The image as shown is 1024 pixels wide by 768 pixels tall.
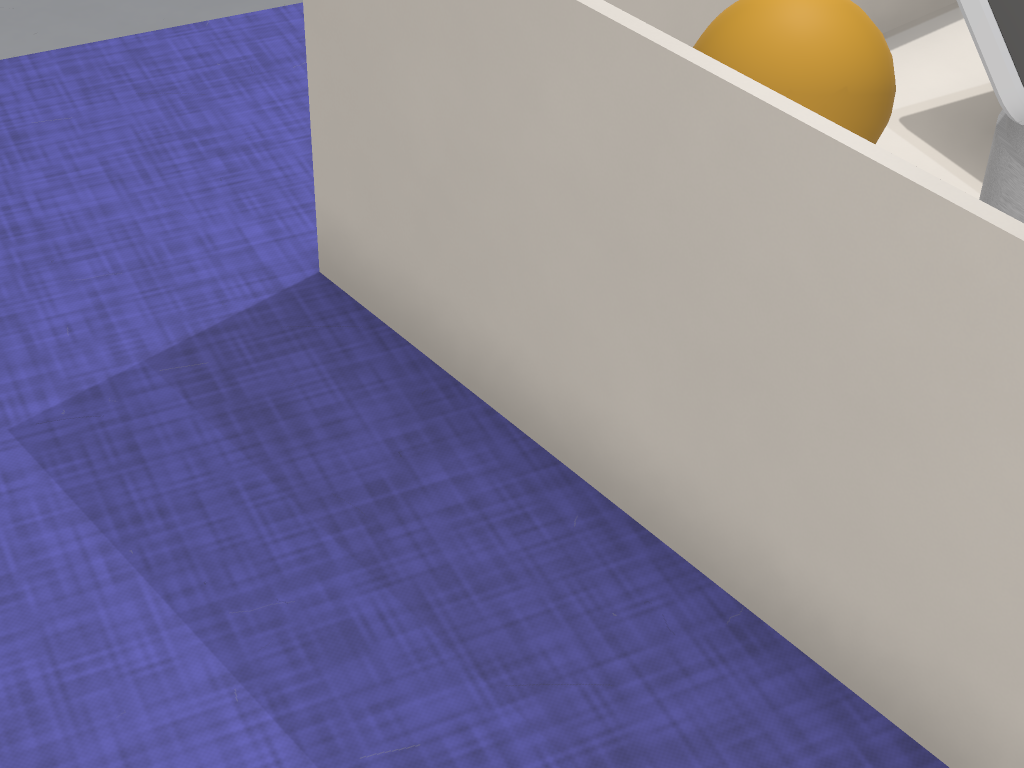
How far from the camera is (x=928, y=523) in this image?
448mm

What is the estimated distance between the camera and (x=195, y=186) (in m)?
0.71

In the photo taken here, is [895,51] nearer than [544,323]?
No

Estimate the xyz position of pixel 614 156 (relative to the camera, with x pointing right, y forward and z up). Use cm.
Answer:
(3.0, 49.1, 6.6)

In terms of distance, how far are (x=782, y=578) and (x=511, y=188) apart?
0.486 ft

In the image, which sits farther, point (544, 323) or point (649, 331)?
point (544, 323)

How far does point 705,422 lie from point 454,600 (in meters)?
0.10

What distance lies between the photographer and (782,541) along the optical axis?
19.71 inches

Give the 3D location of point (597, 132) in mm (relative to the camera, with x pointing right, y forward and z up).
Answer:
(25, 493, 73)

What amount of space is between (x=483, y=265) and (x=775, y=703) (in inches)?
6.87

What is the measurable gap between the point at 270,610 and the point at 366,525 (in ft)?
0.15

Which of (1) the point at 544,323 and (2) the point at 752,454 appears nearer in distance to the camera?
(2) the point at 752,454

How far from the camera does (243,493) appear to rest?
1.853 ft

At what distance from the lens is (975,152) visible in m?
0.74

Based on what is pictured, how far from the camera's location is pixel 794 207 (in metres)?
0.44

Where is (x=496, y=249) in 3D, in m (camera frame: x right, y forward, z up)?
(-0.005, 0.559, 0.044)

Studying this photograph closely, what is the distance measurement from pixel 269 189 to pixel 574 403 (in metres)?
0.21

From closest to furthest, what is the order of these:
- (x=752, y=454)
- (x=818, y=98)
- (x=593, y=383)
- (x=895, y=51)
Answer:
(x=752, y=454) → (x=593, y=383) → (x=818, y=98) → (x=895, y=51)

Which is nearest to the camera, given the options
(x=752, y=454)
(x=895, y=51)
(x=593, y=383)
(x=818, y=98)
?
(x=752, y=454)

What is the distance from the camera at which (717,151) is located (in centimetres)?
45.5

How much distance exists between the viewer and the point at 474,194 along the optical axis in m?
0.56

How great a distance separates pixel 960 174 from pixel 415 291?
26.0cm

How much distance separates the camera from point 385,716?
0.49 metres
